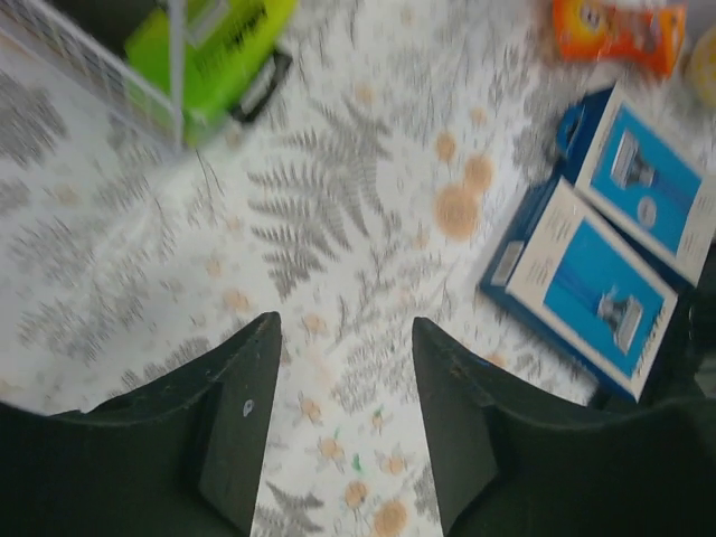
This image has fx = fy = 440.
> Which way, left or right, is the wrong direction to pan the camera to centre the orange packet at x=593, y=28?
left
> To crop the blue pack at x=563, y=271 out of the photo while keeping the orange packet at x=593, y=28, which edge should you trim from: bottom or top?
bottom
> If the gripper moved right, as seen from its wrist camera, would that carry it toward the blue pack at x=563, y=271?
yes
> Which side of the gripper, left or right, faces away from the orange packet at x=593, y=28 in the camera image?
left
> If a hook dragged the blue pack at x=563, y=271 horizontally until it reached the nearer side edge of the picture, would it move left or right?
right
